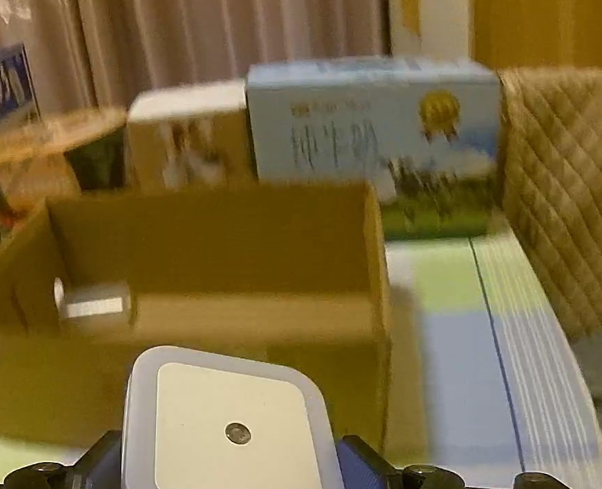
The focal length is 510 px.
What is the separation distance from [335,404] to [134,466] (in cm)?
21.7

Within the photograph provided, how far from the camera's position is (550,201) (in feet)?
2.127

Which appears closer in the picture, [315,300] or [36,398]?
[36,398]

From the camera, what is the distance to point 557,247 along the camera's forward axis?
665 mm

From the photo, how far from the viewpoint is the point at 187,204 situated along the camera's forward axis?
0.475m

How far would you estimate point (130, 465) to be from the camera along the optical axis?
0.102m

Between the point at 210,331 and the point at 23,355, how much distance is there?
20.8 cm

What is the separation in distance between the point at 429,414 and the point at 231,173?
0.324m

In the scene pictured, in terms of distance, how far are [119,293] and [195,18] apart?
1157 mm

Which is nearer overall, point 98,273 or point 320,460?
point 320,460

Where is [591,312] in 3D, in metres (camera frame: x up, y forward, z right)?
(-0.088, 0.709, 0.457)

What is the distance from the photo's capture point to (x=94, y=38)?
4.304ft

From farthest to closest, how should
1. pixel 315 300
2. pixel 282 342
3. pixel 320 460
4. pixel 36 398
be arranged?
pixel 315 300 > pixel 36 398 > pixel 282 342 > pixel 320 460

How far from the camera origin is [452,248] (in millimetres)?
594

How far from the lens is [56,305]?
0.488 m

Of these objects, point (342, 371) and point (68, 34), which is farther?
point (68, 34)

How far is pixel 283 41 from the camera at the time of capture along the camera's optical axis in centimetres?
137.7

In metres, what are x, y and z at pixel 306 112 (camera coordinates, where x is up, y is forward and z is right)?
(0.136, 0.518, 0.008)

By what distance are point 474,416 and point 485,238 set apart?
0.920 feet

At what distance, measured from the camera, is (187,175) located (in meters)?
0.556

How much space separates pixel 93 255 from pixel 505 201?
20.38 inches

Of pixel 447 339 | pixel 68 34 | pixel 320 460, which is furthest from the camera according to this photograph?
pixel 68 34

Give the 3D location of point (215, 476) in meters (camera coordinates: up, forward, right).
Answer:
(-0.052, 0.106, -0.019)
